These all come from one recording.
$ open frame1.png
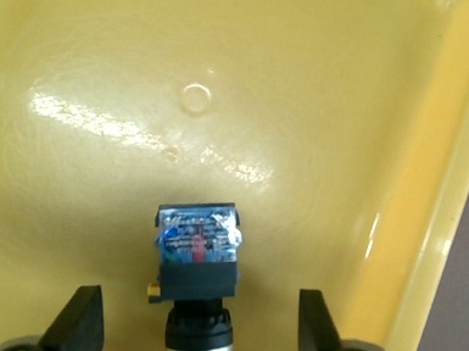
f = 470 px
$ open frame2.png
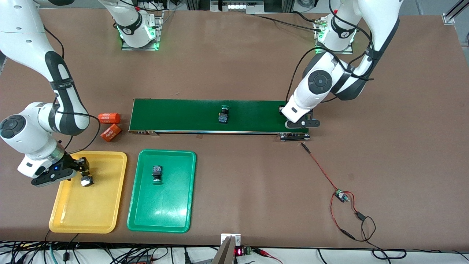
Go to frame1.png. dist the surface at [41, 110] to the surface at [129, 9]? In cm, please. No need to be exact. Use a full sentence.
A string stretched from the surface at [41, 110] to the surface at [129, 9] would measure 6 centimetres.
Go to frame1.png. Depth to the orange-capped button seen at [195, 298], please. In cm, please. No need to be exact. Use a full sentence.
The estimated depth of the orange-capped button seen at [195, 298] from the camera is 20 centimetres.
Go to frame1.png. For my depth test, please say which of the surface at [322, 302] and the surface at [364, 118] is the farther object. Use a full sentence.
Of the surface at [322, 302] and the surface at [364, 118], the one farther from the camera is the surface at [364, 118].
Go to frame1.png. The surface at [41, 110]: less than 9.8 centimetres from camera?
No
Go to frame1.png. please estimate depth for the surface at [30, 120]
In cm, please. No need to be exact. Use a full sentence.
The camera's distance to the surface at [30, 120] comes out to 22 centimetres.
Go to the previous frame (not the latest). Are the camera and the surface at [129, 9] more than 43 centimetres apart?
No
